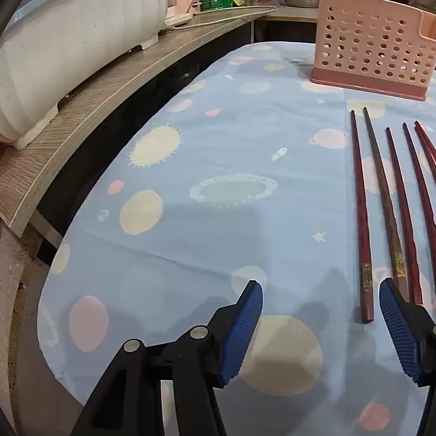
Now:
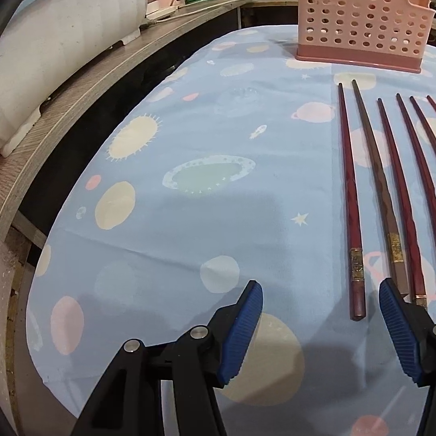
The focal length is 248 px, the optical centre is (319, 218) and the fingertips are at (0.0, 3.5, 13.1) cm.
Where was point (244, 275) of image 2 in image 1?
[271, 283]
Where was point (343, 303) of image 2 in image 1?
[355, 309]
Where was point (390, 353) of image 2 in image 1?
[392, 353]
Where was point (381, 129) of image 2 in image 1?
[388, 157]
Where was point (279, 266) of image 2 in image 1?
[301, 277]
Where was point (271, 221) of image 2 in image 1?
[292, 238]
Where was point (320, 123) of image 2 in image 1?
[335, 150]
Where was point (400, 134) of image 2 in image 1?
[405, 163]
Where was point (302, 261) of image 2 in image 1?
[321, 273]
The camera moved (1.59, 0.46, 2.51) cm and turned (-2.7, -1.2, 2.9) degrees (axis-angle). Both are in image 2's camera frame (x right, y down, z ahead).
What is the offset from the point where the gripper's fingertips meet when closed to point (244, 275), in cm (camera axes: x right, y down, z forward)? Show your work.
Match in image 1: (271, 283)
Lens distortion: small
Corrected for the turn = (271, 283) rotated by (2.7, 1.2, -2.9) degrees = (280, 273)
Shift in x = 280 - 244 = 36 px
Pixels from centre = 280 - 319 = -39 px
Depth = (focal length · move right - pixels from centre · move ahead) / shift = (248 · 1.59 - (-39) · 2.51) / 36 = (394.32 - (-97.89)) / 36 = 492.21 / 36 = 13.7 cm
Right of the camera ≈ -4.4 cm
Down from the camera ≈ 3.3 cm
Offset = (right, down, depth) - fingertips = (-4.4, 3.3, 13.7) - (0.0, 3.5, 13.1) = (-4.4, -0.2, 0.6) cm
Would the fingertips close on that exact spot? maybe
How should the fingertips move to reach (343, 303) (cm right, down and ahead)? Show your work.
Match in image 1: (355, 309)
Lens distortion: small
Corrected for the turn = (355, 309) rotated by (2.7, 1.2, -2.9) degrees = (364, 294)
Shift in x = 364 - 343 = 21 px
Pixels from centre = 364 - 319 = 45 px
Depth = (focal length · move right - pixels from centre · move ahead) / shift = (248 · 1.59 - 45 · 2.51) / 21 = (394.32 - 112.95) / 21 = 281.37 / 21 = 13.4 cm
Right of the camera ≈ 1.4 cm
Down from the camera ≈ 4.8 cm
Offset = (right, down, depth) - fingertips = (1.4, 4.8, 13.4) - (0.0, 3.5, 13.1) = (1.4, 1.3, 0.3) cm
Would the fingertips close on that exact spot? maybe
